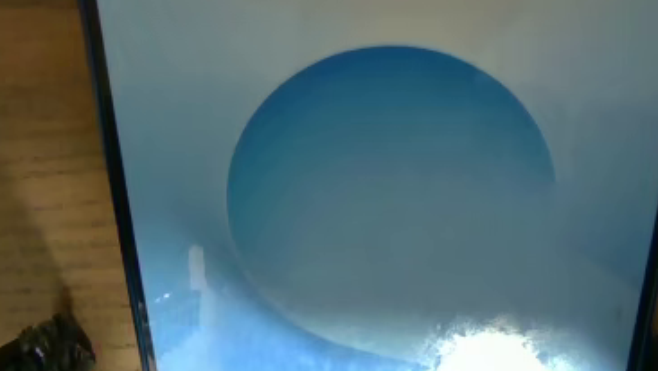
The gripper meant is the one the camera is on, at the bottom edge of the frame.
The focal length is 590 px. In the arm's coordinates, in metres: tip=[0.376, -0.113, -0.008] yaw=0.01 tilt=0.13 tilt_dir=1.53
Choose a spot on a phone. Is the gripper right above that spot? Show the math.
Phone: pixel (396, 13)
Spot straight below the gripper: (348, 368)
Offset right in the image ≈ 0.006 m
Offset up in the image ≈ 0.057 m
Image right, in the arm's axes = (cos(yaw), sin(yaw)) = (cos(0.01), sin(0.01)) = (1.000, 0.010)
Image up, in the arm's axes = (-sin(yaw), cos(yaw)) = (-0.010, 1.000)
Move = offset right × image right + offset up × image up = 0.006 × (1.000, 0.010) + 0.057 × (-0.010, 1.000) = (0.005, 0.057) m
Goal = tip + move = (0.376, -0.113) + (0.005, 0.057) = (0.381, -0.056) m
Distance to move = √(0.005² + 0.057²) = 0.057 m
Lined up (within 0.02 m)? 0.057 ≥ 0.02, so no
